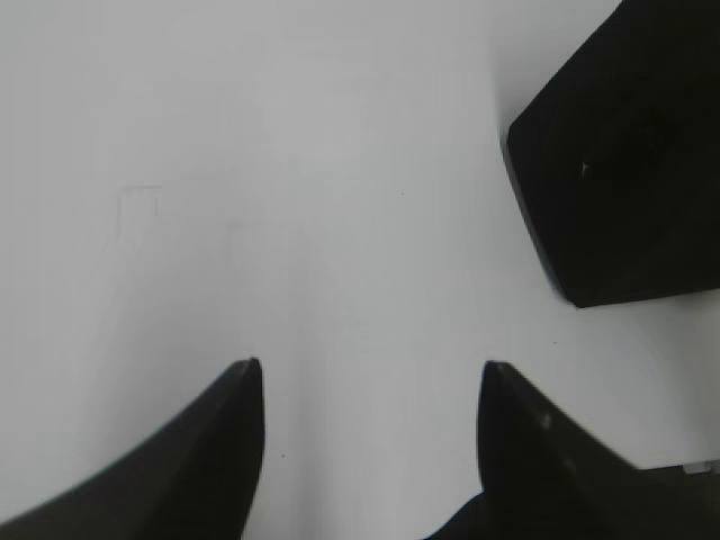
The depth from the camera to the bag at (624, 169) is 0.322 metres.
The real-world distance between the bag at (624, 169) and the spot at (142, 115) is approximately 0.360 metres.
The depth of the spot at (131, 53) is 0.479 metres.
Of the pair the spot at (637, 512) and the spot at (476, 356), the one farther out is the spot at (476, 356).
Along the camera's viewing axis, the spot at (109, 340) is 0.365 metres out.
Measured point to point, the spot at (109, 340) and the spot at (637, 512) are 0.359 metres apart.
